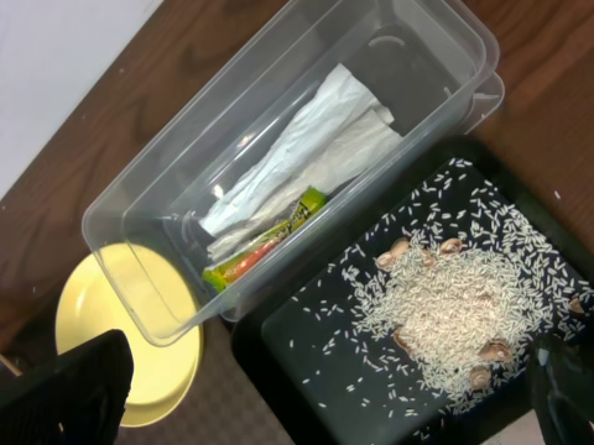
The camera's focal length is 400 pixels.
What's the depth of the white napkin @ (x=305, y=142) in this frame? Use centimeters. 36.0
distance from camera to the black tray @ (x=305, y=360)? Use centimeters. 36.9
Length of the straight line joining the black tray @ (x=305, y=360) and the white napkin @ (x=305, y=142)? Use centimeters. 19.8
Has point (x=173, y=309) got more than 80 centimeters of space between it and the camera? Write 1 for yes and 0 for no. 0
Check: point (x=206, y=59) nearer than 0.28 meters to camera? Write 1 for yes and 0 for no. 0
